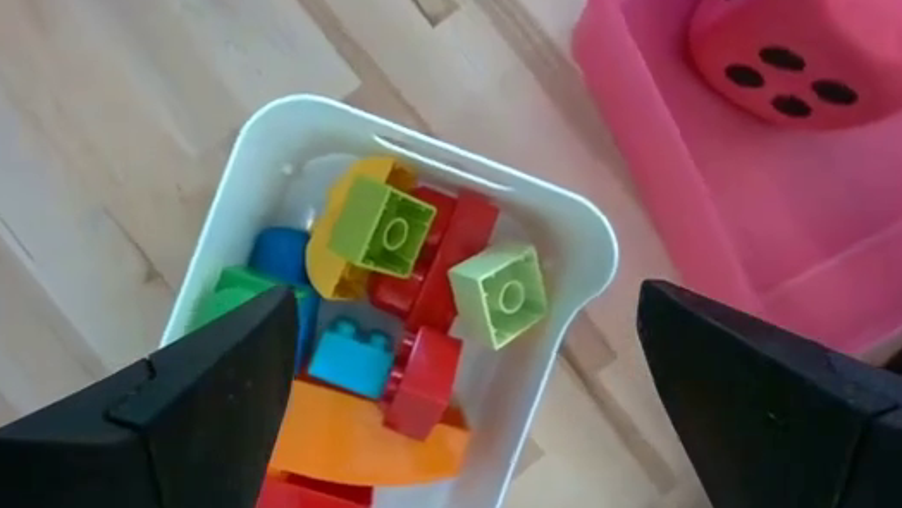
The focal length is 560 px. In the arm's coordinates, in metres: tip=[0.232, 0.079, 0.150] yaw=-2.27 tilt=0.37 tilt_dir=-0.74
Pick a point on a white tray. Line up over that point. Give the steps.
White tray: at (572, 224)
Where the gripper would land: (452, 269)
Offset right in the picture ≈ 0.045 m
Offset up in the picture ≈ 0.018 m
Picture right, in the arm's axes = (cos(yaw), sin(yaw)) = (cos(-2.27), sin(-2.27)) = (-0.644, -0.765)
Picture up, in the arm's axes = (-sin(yaw), cos(yaw)) = (0.765, -0.644)
Move = offset right × picture right + offset up × picture up = 0.045 × (-0.644, -0.765) + 0.018 × (0.765, -0.644) = (-0.015, -0.046) m
New position = tip + move = (0.232, 0.079) + (-0.015, -0.046) = (0.217, 0.033) m
Distance to move = √((-0.015)² + (-0.046)²) = 0.048 m
Lined up already (within 0.02 m)? 0.048 ≥ 0.02, so no
